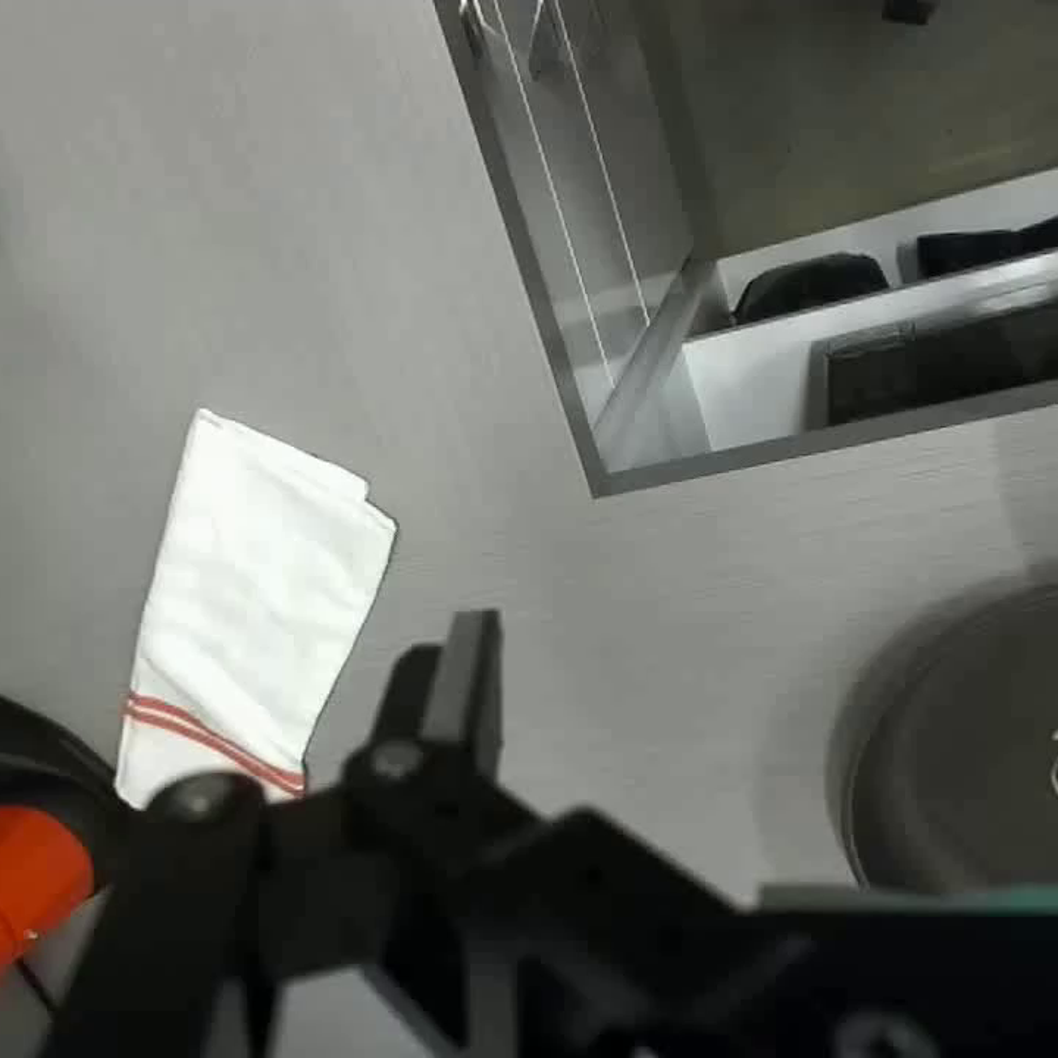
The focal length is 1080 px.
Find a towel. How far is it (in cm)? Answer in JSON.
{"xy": [276, 538], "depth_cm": 75.3}
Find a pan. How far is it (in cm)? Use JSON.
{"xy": [982, 803], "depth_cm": 69.3}
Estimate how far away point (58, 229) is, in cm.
69.4
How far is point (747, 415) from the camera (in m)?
0.98
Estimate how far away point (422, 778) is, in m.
0.11
